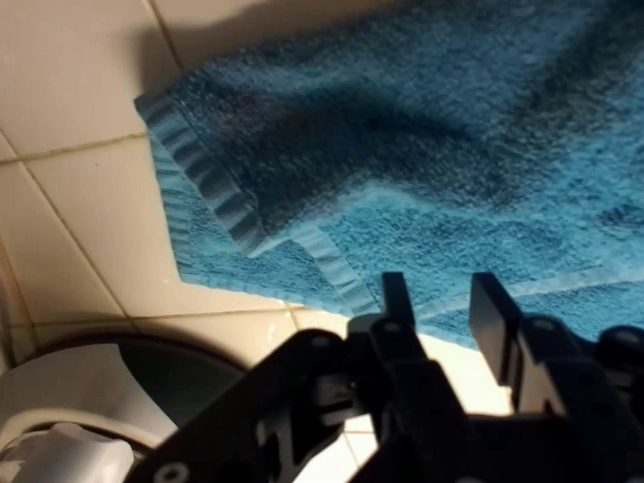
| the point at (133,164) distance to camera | 9.8 in. |
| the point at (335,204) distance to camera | 7.6 in. |
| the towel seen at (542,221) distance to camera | 7.3 in. |
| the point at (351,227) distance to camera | 8.7 in. |
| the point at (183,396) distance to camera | 12.0 in. |
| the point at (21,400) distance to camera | 12.1 in. |
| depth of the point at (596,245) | 7.3 in. |
